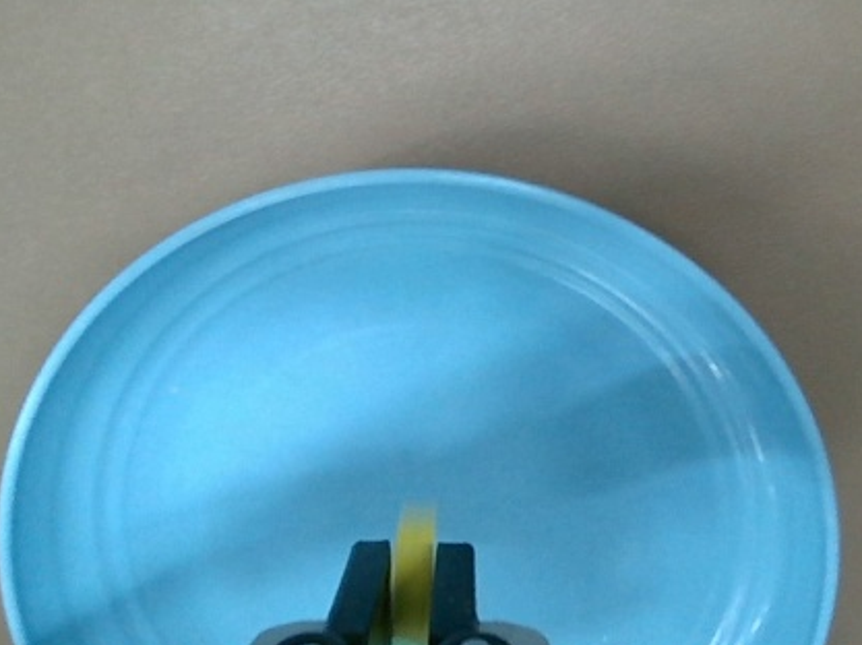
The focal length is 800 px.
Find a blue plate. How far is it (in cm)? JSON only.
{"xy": [352, 348], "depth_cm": 19.2}
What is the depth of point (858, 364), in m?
0.20
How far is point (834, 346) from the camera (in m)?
0.20
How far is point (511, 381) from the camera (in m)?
0.19
